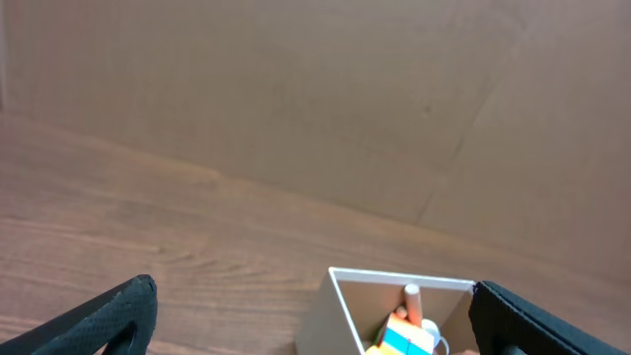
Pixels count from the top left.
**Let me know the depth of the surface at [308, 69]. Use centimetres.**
I'd estimate 55.1 cm.

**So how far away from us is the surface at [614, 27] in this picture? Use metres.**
It's roughly 0.566 m from the lens.

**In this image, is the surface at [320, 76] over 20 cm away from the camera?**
yes

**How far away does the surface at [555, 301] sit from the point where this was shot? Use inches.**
Somewhere near 24.2 in.

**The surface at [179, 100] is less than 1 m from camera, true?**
yes

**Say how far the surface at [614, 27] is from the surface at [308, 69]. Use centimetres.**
Around 55.2 cm, point to point.

